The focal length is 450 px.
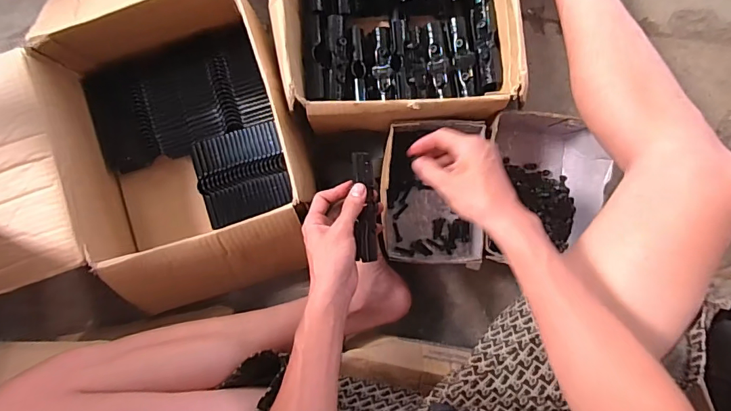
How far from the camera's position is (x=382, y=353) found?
0.586m

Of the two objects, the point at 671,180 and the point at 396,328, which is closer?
the point at 671,180

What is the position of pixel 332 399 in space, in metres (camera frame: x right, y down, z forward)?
(-0.033, 0.195, 0.448)

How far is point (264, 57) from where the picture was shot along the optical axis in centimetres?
59.7

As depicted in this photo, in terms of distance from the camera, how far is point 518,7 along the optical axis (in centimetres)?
58.7

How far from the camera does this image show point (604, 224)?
1.651 ft

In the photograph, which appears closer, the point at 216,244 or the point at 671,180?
the point at 671,180

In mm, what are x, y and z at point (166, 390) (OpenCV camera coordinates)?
(-202, 188, 453)

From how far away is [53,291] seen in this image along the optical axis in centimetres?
70.3

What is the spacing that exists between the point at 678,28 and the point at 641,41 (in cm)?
24.7

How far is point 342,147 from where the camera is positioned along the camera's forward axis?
2.291ft

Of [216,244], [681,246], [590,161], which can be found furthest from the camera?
[590,161]

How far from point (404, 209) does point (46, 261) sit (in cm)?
49.2

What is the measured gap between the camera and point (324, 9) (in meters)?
0.659

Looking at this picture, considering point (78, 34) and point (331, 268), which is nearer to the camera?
point (331, 268)

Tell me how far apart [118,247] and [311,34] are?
16.51 inches

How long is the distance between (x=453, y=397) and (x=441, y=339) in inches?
8.11

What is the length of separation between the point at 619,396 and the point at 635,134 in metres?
0.309

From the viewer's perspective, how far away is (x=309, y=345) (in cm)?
45.5

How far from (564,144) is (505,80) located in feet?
0.529

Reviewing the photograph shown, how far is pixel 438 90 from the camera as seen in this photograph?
2.164 feet

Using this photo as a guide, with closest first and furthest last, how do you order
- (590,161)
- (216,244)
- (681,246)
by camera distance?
1. (681,246)
2. (216,244)
3. (590,161)

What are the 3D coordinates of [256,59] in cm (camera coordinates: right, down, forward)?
(-14.4, -19.3, 58.9)
